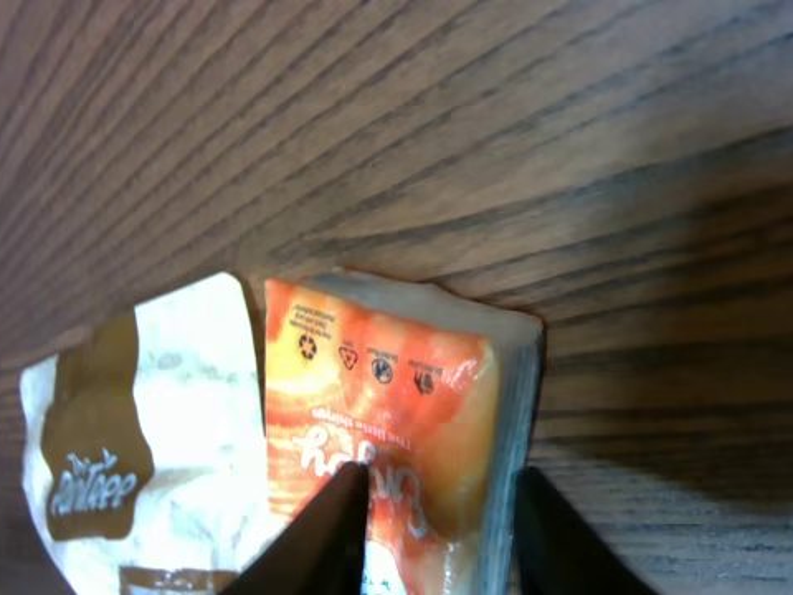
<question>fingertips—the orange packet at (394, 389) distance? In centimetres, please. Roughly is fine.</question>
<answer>Something like 2 centimetres.</answer>
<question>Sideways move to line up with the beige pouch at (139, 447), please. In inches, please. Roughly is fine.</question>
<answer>Best guess: 3 inches to the left.</answer>
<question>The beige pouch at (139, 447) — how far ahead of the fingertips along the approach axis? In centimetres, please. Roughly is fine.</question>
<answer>Around 5 centimetres to go.</answer>
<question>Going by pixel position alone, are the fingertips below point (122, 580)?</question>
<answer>No.</answer>
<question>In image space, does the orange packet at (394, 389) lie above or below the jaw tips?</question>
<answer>The orange packet at (394, 389) appears above the jaw tips in the image.</answer>
